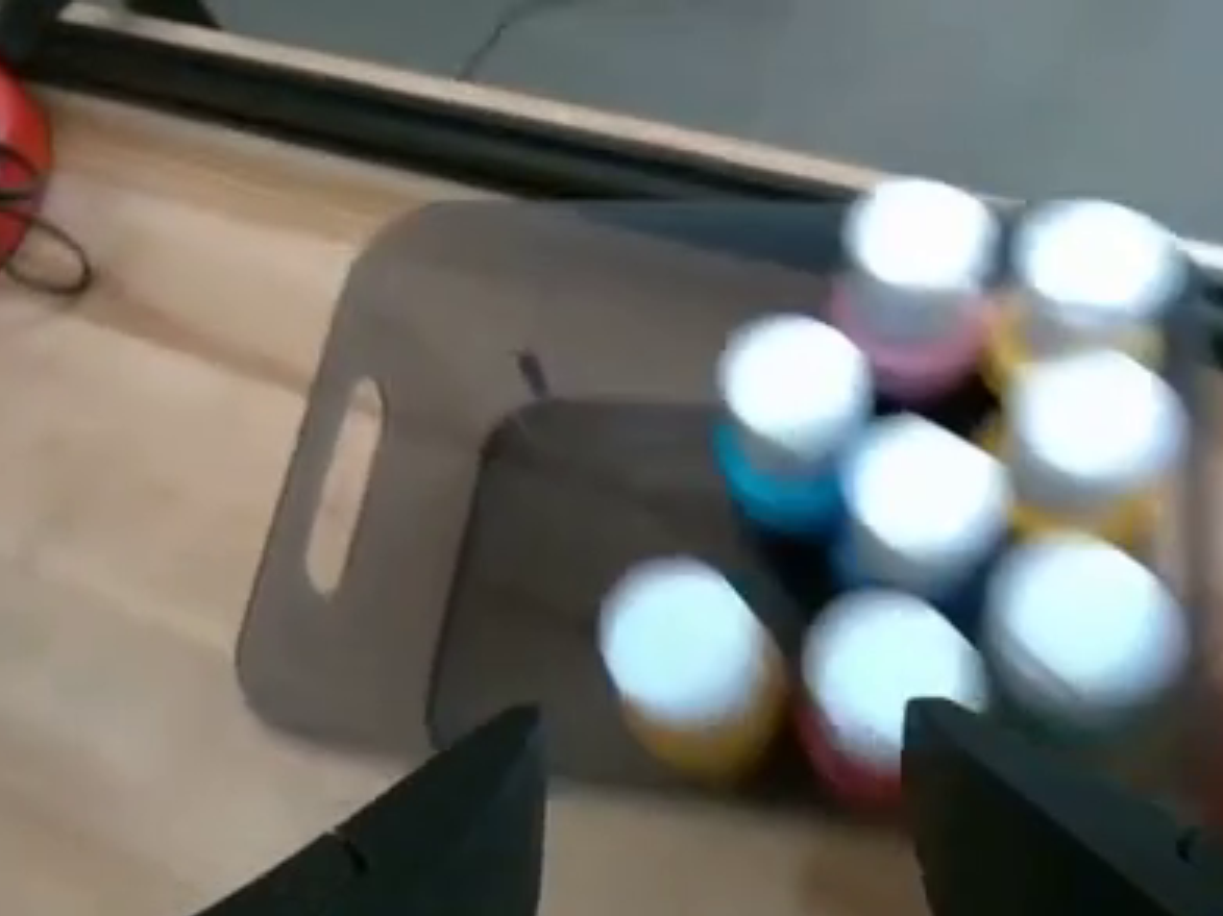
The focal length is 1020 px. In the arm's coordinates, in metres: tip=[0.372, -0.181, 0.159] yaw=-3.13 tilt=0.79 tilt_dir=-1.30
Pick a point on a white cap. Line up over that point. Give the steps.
White cap: pixel (886, 658)
Going straight down, the gripper lands at: (852, 883)
Gap right in the picture ~ 0.014 m
Gap up in the picture ~ 0.026 m
Picture right, in the arm's axes = (cos(yaw), sin(yaw)) = (cos(-3.13), sin(-3.13)) = (-1.000, -0.012)
Picture up, in the arm's axes = (-sin(yaw), cos(yaw)) = (0.012, -1.000)
Move = gap right * picture right + gap up * picture up = 0.014 * (-1.000, -0.012) + 0.026 * (0.012, -1.000) = (-0.014, -0.026) m
New position = tip + move = (0.372, -0.181) + (-0.014, -0.026) = (0.358, -0.207) m
Distance to move = sqrt((-0.014)**2 + (-0.026)**2) = 0.030 m
Lined up already (within 0.02 m)? 0.030 >= 0.02, so no
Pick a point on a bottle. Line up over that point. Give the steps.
Bottle: pixel (921, 232)
Going straight down, the gripper lands at: (852, 883)
Gap right in the picture ~ 0.029 m
Gap up in the picture ~ 0.114 m
Picture right, in the arm's axes = (cos(yaw), sin(yaw)) = (cos(-3.13), sin(-3.13)) = (-1.000, -0.012)
Picture up, in the arm's axes = (-sin(yaw), cos(yaw)) = (0.012, -1.000)
Move = gap right * picture right + gap up * picture up = 0.029 * (-1.000, -0.012) + 0.114 * (0.012, -1.000) = (-0.028, -0.114) m
New position = tip + move = (0.372, -0.181) + (-0.028, -0.114) = (0.344, -0.295) m
Distance to move = sqrt((-0.028)**2 + (-0.114)**2) = 0.117 m
Lined up already (within 0.02 m)? 0.117 >= 0.02, so no
